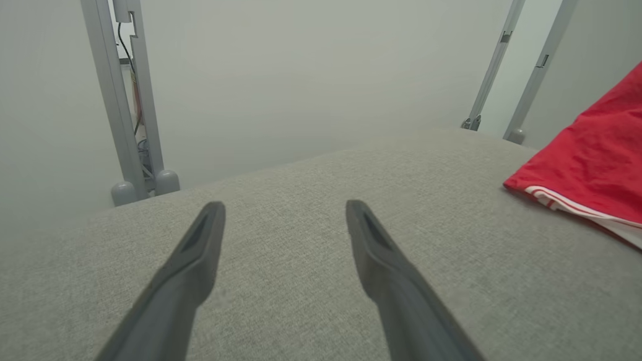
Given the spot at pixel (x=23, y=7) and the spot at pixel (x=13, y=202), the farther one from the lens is the spot at pixel (x=13, y=202).
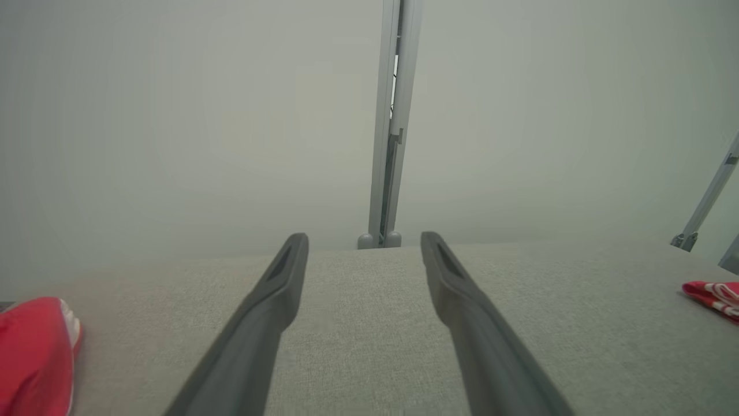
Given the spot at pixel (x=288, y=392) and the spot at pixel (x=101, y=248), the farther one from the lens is the spot at pixel (x=101, y=248).
